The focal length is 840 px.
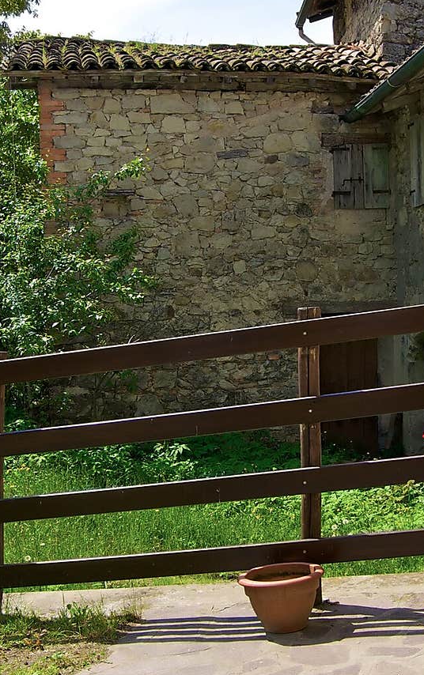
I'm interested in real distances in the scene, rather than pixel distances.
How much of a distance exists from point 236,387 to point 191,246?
1965 mm

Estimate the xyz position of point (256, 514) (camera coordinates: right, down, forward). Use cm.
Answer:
(39, 154, 742)

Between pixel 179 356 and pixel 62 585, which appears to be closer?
pixel 179 356

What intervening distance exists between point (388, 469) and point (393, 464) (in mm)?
35

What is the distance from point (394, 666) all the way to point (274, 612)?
0.65 metres

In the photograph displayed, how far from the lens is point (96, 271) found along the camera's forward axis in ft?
32.8

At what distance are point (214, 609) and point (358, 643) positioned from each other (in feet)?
3.28

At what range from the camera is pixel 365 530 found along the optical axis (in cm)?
694

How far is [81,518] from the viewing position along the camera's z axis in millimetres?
7120

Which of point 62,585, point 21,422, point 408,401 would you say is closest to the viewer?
point 408,401

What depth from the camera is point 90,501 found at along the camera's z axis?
171 inches

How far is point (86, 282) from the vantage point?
9985mm

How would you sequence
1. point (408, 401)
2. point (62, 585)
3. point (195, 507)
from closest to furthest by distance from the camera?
point (408, 401) < point (62, 585) < point (195, 507)

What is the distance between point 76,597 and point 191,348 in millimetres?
1643

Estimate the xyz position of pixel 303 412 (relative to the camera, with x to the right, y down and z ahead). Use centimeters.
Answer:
(44, 36, 409)

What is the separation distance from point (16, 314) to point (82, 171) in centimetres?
222

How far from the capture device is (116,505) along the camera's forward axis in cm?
428

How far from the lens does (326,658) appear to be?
11.9 feet

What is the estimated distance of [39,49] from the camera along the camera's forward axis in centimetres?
1124

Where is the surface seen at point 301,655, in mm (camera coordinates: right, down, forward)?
(388, 1368, 3699)

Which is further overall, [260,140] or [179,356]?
[260,140]

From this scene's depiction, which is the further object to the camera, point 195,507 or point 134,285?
point 134,285

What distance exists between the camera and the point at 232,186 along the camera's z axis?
36.2ft
